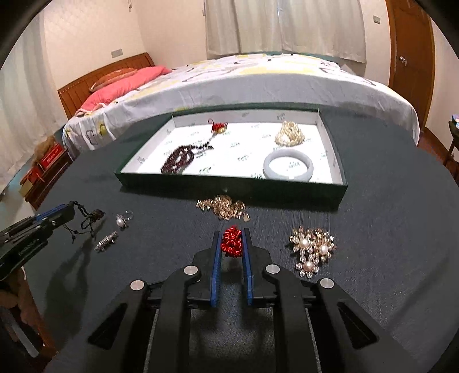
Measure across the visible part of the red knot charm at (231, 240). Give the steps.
Actual span ~ 2.4 cm
Edge pixels: (231, 225), (231, 257)
Apparent span = 257 - 225 = 32 px
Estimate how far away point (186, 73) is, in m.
0.904
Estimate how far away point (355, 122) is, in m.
0.329
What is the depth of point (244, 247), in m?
0.101
